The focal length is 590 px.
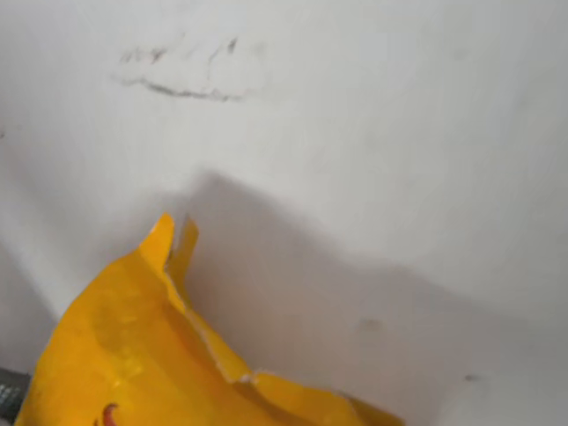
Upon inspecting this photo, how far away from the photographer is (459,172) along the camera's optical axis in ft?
0.274

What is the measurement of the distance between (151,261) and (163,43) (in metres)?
0.036

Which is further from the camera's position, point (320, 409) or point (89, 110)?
point (89, 110)

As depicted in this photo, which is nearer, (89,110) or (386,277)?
(386,277)

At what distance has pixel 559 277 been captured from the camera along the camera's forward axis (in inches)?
3.12

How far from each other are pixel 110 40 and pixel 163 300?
0.049m

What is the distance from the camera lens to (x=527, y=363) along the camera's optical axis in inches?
3.19

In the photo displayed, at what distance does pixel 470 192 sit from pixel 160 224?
0.152 feet

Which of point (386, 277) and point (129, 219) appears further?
point (129, 219)

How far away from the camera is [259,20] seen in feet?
0.314

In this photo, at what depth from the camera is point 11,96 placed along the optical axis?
0.126 metres

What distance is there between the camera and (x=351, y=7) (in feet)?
0.293

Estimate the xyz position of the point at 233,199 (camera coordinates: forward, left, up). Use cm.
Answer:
(9.9, 0.9, 0.2)

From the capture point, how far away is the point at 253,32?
0.316 ft

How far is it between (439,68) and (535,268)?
0.083 feet

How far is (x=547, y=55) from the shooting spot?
79 mm

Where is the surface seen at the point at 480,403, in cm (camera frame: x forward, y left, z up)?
(8.4, -2.4, -2.3)

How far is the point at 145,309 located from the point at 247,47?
42 millimetres

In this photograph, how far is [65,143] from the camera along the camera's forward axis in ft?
0.384

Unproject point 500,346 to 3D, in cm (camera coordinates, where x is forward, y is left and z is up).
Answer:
(8.2, -2.5, -1.6)

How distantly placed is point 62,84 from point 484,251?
82mm
